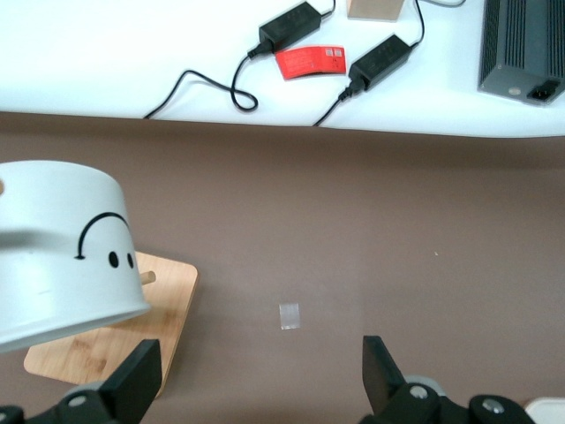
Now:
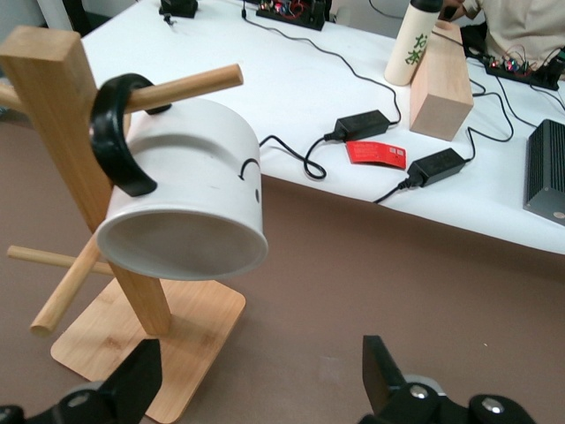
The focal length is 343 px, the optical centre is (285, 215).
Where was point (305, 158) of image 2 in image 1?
[231, 88]
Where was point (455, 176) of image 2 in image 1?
[402, 67]
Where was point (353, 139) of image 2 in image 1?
[282, 48]
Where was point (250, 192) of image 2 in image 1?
[98, 266]
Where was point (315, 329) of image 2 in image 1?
[270, 280]
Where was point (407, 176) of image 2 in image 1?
[348, 82]
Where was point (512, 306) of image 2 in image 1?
[462, 208]
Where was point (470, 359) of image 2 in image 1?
[420, 271]
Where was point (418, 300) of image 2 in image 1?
[368, 226]
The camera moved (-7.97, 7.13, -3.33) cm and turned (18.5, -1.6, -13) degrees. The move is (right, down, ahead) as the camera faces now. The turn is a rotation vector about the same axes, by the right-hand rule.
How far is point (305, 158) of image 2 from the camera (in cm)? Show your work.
Same point in image 1: (231, 88)
Lens distortion: small
Corrected for the turn = (231, 88) rotated by (-18.5, 1.6, 13) degrees = (260, 196)
Parallax in x = 260 - 305 = -45 px
Pixels from centre = 260 - 285 = -25 px
Depth = (focal length × move right - pixels from centre × move ahead) / parallax = (343 × (-7.97) - (-25) × (-3.33)) / (-45) = (-2733.71 - 83.25) / (-45) = -2816.96 / (-45) = 62.6 cm
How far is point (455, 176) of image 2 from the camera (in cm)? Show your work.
Same point in image 1: (402, 67)
Lens distortion: small
Corrected for the turn = (402, 67) rotated by (-18.5, 1.6, 13) degrees = (421, 213)
Parallax in y = 213 - 176 = 37 px
Pixels from centre = 213 - 215 = -2 px
Depth = (focal length × move down - pixels from centre × move ahead) / parallax = (343 × 7.13 - (-2) × (-3.33)) / 37 = (2445.59 - 6.66) / 37 = 2438.93 / 37 = 65.9 cm
